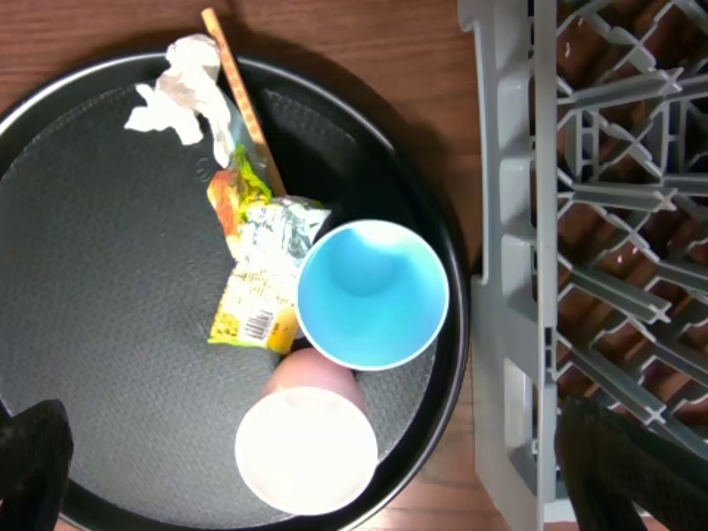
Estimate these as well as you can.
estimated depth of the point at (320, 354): 31.0 cm.
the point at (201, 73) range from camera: 25.8 cm.
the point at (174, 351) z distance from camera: 33.0 cm.
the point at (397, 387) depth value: 34.1 cm.
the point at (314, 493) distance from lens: 26.3 cm.
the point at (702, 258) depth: 32.4 cm.
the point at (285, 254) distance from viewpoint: 28.3 cm.
